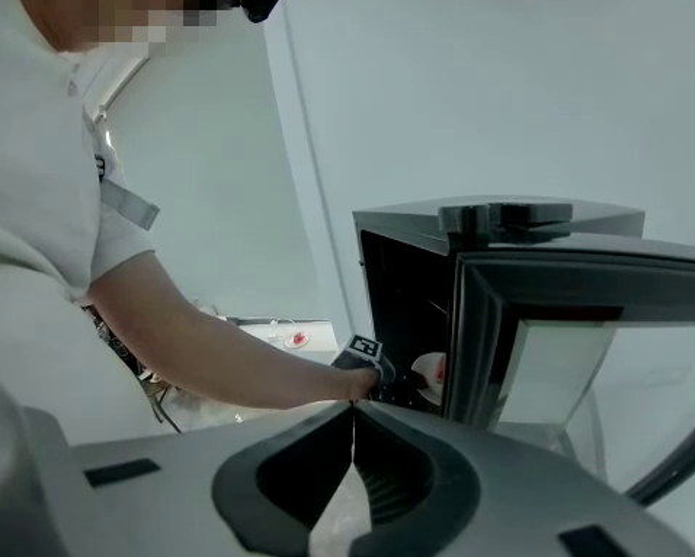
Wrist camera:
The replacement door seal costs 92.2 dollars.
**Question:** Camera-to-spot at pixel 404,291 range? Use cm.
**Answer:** The spot at pixel 404,291 lies at roughly 49.6 centimetres from the camera.

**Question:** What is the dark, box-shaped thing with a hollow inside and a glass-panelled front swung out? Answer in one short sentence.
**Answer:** It is a boxy appliance with its door open.

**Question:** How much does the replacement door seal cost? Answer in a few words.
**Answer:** 92.2 dollars

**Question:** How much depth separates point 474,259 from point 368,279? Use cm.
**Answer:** From the viewpoint, point 368,279 is farther than point 474,259 by approximately 38.9 centimetres.

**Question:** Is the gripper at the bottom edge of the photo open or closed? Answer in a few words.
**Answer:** Closed, tips together

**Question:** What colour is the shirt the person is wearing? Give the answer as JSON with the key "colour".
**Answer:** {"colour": "white"}

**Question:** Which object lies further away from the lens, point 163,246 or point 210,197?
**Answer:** Of the pair point 163,246 and point 210,197, the one farther out is point 163,246.

